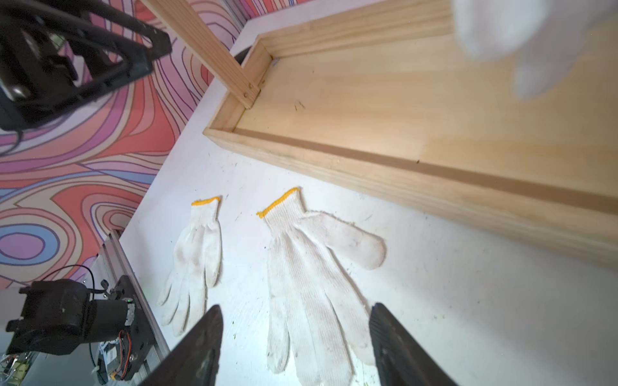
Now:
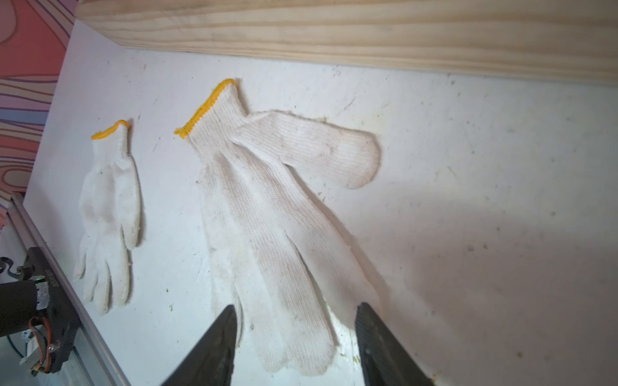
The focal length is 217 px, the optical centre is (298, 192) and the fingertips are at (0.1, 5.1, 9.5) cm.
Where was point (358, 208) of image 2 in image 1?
[370, 282]
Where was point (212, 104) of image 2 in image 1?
[283, 200]
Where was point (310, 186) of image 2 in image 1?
[342, 263]
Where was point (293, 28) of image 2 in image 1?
[339, 176]
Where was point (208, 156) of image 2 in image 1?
[277, 232]
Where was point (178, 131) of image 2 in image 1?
[258, 213]
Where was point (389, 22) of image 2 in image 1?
[390, 188]
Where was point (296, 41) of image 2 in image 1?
[340, 180]
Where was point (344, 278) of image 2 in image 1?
[360, 326]
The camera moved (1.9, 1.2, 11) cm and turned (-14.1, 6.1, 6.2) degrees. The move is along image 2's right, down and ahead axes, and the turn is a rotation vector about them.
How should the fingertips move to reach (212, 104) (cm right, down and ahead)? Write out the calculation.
Match in image 1: (283, 200)
Lens distortion: small
With the camera's turn undone = (283, 200) rotated by (14.1, -6.1, -6.2) degrees = (257, 149)
Shift in x = 257 - 212 = 45 px
Pixels from centre = 257 - 298 = -41 px
Depth = (focal length * move right - pixels from centre * move ahead) / shift = (217 * 1.9 - (-41) * 11) / 45 = (412.3 - (-451)) / 45 = 863.3 / 45 = 19.2 cm
Right of the camera ≈ -7.6 cm
Down from the camera ≈ -7.3 cm
From the fingertips = (right, down, depth) - fingertips = (-7.6, -7.3, 19.2) - (0.1, 5.1, 9.5) = (-7.7, -12.4, 9.7) cm
Would closing now pinch that exact spot? no
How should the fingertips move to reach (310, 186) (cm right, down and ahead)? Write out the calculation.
Match in image 1: (342, 263)
Lens distortion: small, but non-square pixels can throw off triangulation
Depth by eye ≈ 15.2 cm
Right of the camera = (x - centre x) * depth / focal length = (310 - 298) * 15.2 / 217 = 0.8 cm
Down from the camera = (y - centre y) * depth / focal length = (186 - 192) * 15.2 / 217 = -0.4 cm
From the fingertips = (right, down, depth) - fingertips = (0.8, -0.4, 15.2) - (0.1, 5.1, 9.5) = (0.7, -5.5, 5.7) cm
Would closing now pinch that exact spot? no
